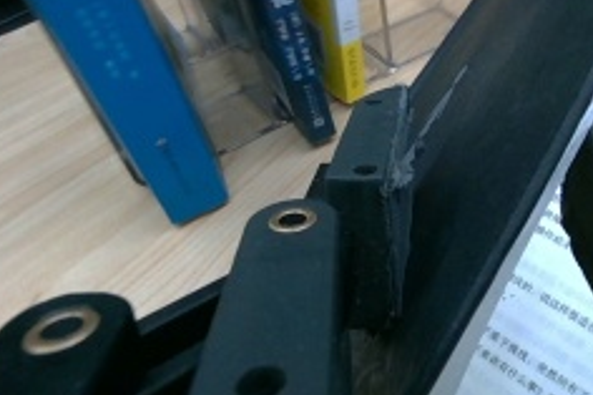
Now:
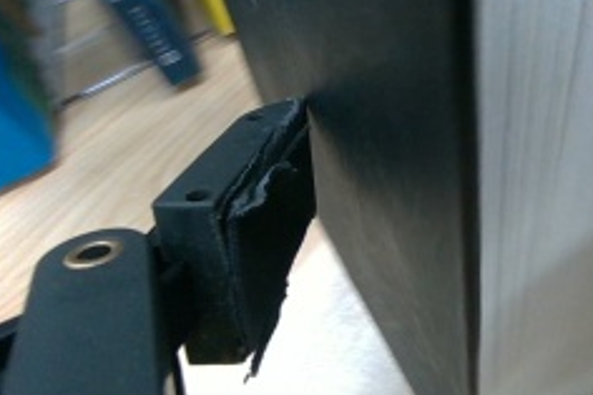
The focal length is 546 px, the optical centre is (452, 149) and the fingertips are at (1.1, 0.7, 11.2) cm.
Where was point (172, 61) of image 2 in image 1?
[320, 124]
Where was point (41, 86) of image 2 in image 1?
[208, 136]
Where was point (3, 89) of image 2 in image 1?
[197, 134]
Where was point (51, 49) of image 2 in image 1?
[198, 104]
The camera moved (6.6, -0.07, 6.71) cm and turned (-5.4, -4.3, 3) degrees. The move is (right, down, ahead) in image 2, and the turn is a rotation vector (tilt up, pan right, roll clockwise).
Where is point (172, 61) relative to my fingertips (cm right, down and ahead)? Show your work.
Same point in image 1: (320, 124)
Lens distortion: small
Without the rotation = (320, 124) rotated by (5.4, 4.3, -3) degrees = (359, 79)
Shift in x = 359 - 172 = 187 px
Pixels from centre = 359 - 452 = -93 px
Depth = (focal length · move right - pixels from centre · move ahead) / shift = (546 · 6.6 - (-93) · 6.71) / 187 = (3603.6 - (-624.03)) / 187 = 4227.63 / 187 = 22.6 cm
Right of the camera = (x - centre x) · depth / focal length = (172 - 452) · 22.6 / 546 = -11.6 cm
Down from the camera = (y - centre y) · depth / focal length = (61 - 149) · 22.6 / 546 = -3.6 cm
From the fingertips = (right, down, depth) - fingertips = (-11.6, -3.6, 22.6) - (1.1, 0.7, 11.2) = (-12.7, -4.3, 11.4) cm
Between the fingers? no
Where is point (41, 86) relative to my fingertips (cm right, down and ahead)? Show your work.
Same point in image 1: (208, 136)
Lens distortion: small
Without the rotation = (208, 136) rotated by (5.4, 4.3, -3) degrees = (253, 97)
Shift in x = 253 - 41 = 212 px
Pixels from centre = 253 - 452 = -199 px
Depth = (focal length · move right - pixels from centre · move ahead) / shift = (546 · 6.6 - (-199) · 6.71) / 212 = (3603.6 - (-1335.29)) / 212 = 4938.89 / 212 = 23.3 cm
Right of the camera ≈ -17.8 cm
Down from the camera ≈ -2.7 cm
From the fingertips = (right, down, depth) - fingertips = (-17.8, -2.7, 23.3) - (1.1, 0.7, 11.2) = (-18.9, -3.4, 12.1) cm
Between the fingers? no
